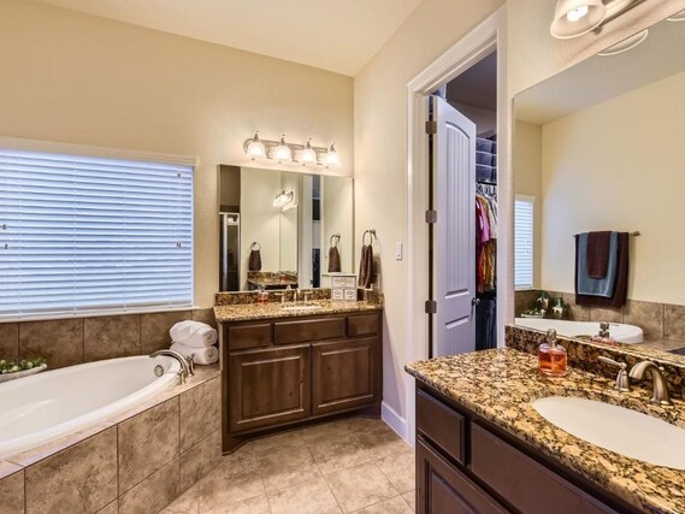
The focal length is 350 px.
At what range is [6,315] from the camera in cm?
227

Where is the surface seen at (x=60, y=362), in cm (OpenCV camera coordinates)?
(-181, 68, 233)

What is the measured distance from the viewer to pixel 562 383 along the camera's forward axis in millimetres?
1095

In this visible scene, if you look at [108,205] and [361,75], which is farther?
[361,75]

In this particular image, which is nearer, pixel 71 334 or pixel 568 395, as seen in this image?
pixel 568 395

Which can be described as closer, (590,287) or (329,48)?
(590,287)

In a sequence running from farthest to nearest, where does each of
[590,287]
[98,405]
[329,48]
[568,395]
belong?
[329,48] > [98,405] > [590,287] > [568,395]

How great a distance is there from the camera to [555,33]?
1233mm

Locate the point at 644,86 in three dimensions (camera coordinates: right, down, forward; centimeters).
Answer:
(97, -55, 107)

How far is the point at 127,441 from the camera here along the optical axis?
1633 mm

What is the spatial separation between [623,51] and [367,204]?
1.96 meters

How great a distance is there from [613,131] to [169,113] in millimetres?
2715

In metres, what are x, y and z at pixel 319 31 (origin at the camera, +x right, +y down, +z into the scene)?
(-0.16, -1.62, 2.52)

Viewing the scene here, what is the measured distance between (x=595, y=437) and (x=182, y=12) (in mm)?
3114

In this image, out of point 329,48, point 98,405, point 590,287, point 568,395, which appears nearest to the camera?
point 568,395

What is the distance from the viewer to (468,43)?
1778 millimetres

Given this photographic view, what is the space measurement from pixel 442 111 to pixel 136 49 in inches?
86.5

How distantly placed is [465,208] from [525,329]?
4.18 ft

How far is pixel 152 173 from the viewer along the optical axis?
8.53 ft

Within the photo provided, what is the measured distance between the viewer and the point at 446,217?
91.9 inches

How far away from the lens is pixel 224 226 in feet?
9.04

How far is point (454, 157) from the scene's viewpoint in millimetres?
2428

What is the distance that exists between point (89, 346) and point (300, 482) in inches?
65.0
